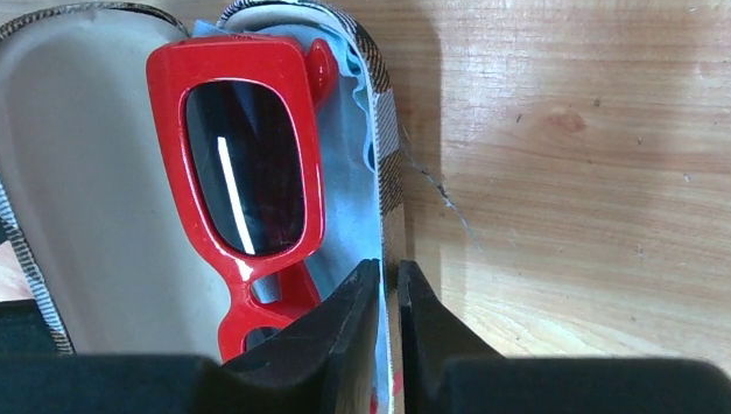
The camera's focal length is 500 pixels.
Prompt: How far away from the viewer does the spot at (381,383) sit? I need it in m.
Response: 0.160 m

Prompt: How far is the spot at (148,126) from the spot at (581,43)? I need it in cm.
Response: 11.6 cm

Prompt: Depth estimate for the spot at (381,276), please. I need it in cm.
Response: 14.0 cm

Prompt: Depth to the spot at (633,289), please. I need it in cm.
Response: 13.0 cm

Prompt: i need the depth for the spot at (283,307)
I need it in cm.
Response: 15.3 cm

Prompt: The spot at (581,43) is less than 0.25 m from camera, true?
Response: yes

